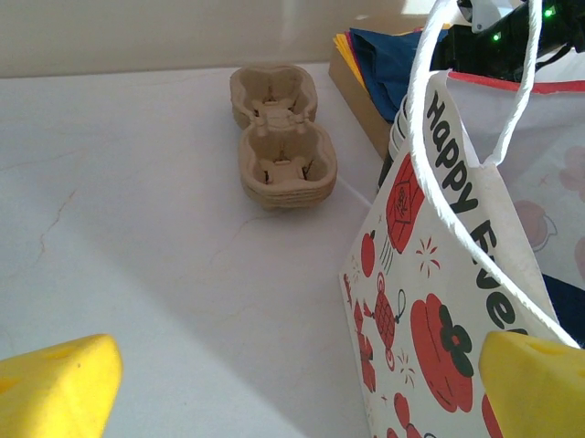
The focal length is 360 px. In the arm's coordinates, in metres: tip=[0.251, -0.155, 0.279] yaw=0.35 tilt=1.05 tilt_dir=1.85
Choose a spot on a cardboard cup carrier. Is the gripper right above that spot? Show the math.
Cardboard cup carrier: at (279, 137)
Spot straight below the gripper: (265, 429)
Offset right in the image ≈ 0.002 m
Offset up in the image ≈ 0.292 m
Image right, in the arm's axes = (cos(yaw), sin(yaw)) = (cos(0.35), sin(0.35)) = (0.939, 0.343)
Image up, in the arm's axes = (-sin(yaw), cos(yaw)) = (-0.343, 0.939)
Move = offset right × image right + offset up × image up = 0.002 × (0.939, 0.343) + 0.292 × (-0.343, 0.939) = (-0.098, 0.275) m
Goal = tip + move = (0.251, -0.155) + (-0.098, 0.275) = (0.153, 0.120) m
Length of the move = √((-0.098)² + 0.275²) = 0.292 m
Lined up (within 0.02 m)? 0.292 ≥ 0.02, so no
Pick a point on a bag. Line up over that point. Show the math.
Bag: at (439, 302)
Spot straight below the gripper: (265, 429)
Offset right in the image ≈ 0.076 m
Offset up in the image ≈ 0.040 m
Image right, in the arm's axes = (cos(yaw), sin(yaw)) = (cos(0.35), sin(0.35)) = (0.939, 0.343)
Image up, in the arm's axes = (-sin(yaw), cos(yaw)) = (-0.343, 0.939)
Move = offset right × image right + offset up × image up = 0.076 × (0.939, 0.343) + 0.040 × (-0.343, 0.939) = (0.058, 0.064) m
Goal = tip + move = (0.251, -0.155) + (0.058, 0.064) = (0.309, -0.091) m
Length of the move = √(0.058² + 0.064²) = 0.086 m
Lined up before the move (within 0.02 m)? 0.086 ≥ 0.02, so no
